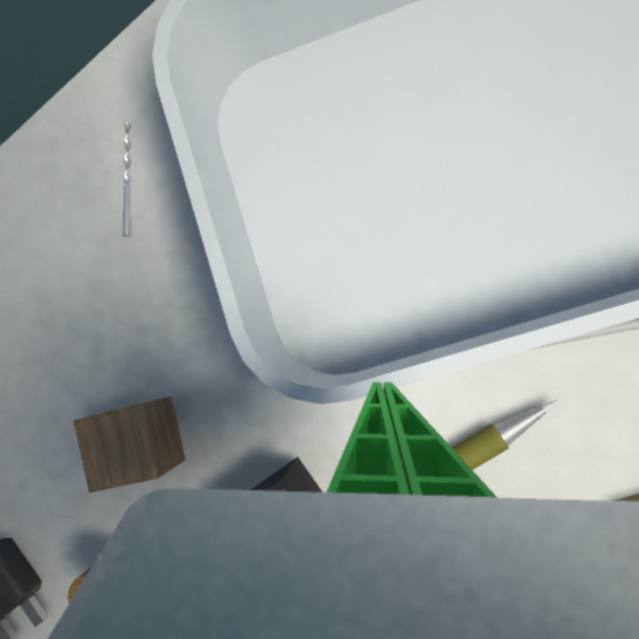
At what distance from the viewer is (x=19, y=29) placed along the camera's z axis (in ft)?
1.492

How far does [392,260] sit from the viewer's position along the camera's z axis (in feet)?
0.793

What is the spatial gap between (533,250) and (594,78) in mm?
88

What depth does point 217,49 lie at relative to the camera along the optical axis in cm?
22.8

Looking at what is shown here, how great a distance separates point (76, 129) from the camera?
269 millimetres

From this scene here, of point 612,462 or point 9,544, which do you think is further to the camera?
point 9,544

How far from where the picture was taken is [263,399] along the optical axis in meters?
0.250

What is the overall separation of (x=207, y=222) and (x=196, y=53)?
8.7cm

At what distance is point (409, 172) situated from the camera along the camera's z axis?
0.242 metres

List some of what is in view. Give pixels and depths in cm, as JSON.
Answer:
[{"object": "bin", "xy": [427, 159], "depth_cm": 24.1}, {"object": "cube", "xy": [129, 443], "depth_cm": 22.1}]

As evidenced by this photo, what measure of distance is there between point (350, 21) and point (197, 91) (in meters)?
0.087

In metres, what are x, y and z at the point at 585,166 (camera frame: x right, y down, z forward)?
(0.130, -0.075, 0.232)

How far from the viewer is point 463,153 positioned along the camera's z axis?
0.785ft

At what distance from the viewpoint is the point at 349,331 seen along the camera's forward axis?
9.57 inches

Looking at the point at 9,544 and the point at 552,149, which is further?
the point at 9,544

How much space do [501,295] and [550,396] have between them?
0.184 ft

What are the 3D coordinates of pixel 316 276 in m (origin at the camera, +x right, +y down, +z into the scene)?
(-0.002, -0.022, 0.246)
